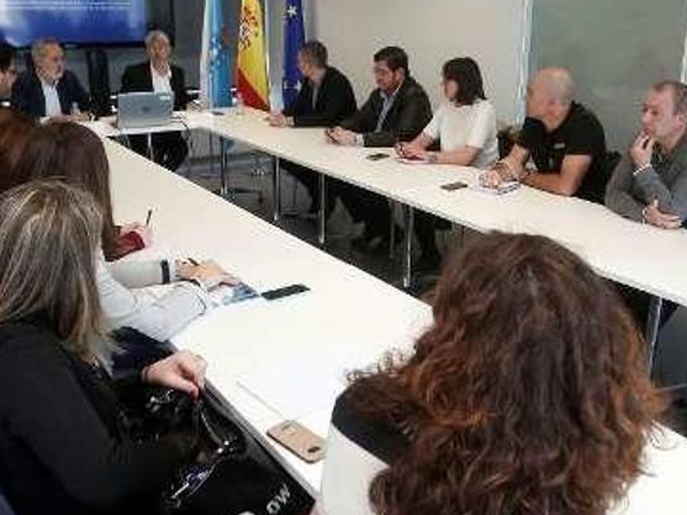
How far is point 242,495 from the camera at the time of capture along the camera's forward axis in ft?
5.36

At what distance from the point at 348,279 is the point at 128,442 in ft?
3.66

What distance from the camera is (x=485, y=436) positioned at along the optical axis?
86 centimetres

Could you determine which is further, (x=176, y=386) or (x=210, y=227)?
(x=210, y=227)

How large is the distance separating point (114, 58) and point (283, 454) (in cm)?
596

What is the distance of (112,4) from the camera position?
6.41m

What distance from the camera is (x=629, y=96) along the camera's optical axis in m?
4.67

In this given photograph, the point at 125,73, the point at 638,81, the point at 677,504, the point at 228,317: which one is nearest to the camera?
the point at 677,504

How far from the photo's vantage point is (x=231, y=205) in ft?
10.9

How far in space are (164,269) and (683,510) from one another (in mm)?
1609

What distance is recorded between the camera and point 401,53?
178 inches

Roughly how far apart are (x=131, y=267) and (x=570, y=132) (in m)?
2.07

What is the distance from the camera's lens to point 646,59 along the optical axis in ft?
14.7

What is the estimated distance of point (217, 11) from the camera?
6212 mm

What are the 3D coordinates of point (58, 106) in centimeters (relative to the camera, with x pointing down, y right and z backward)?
(-109, -205, -532)

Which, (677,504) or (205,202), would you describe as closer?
(677,504)

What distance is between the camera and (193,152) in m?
6.93

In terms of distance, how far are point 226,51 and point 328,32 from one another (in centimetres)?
107

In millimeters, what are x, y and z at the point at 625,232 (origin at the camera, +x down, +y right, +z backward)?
(-95, 1063, -2780)

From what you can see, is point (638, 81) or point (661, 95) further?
point (638, 81)

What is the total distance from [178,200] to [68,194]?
1.96m

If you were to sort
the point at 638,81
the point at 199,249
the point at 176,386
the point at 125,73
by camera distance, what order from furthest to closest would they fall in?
the point at 125,73, the point at 638,81, the point at 199,249, the point at 176,386

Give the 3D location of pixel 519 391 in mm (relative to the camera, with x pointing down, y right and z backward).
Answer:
(157, 206, -867)
